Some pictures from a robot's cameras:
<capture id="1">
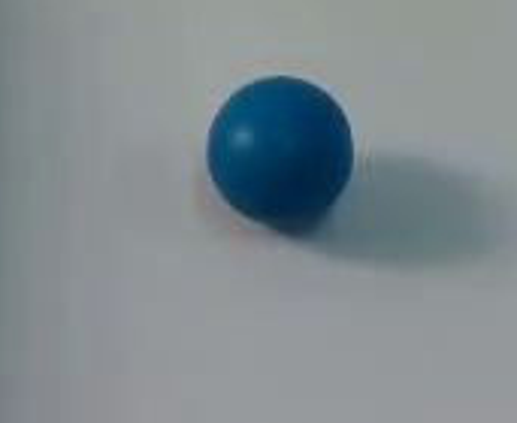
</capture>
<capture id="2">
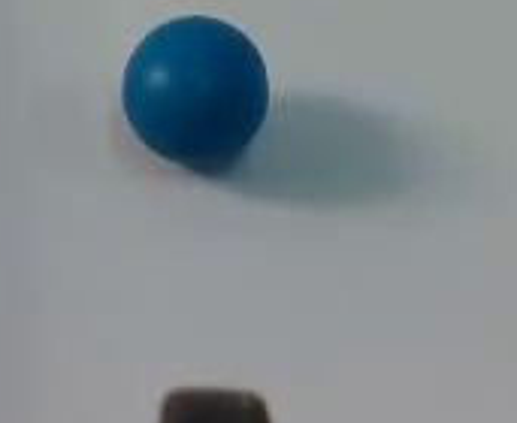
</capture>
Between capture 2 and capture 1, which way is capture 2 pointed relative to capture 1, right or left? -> right
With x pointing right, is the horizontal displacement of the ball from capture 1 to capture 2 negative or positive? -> negative
